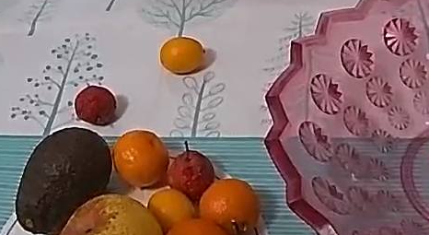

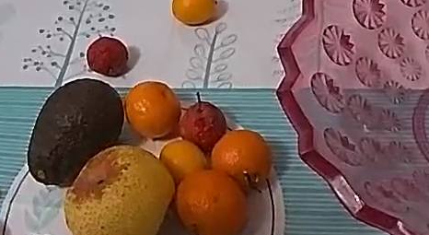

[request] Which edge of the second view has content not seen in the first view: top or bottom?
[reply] bottom
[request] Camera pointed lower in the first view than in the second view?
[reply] no
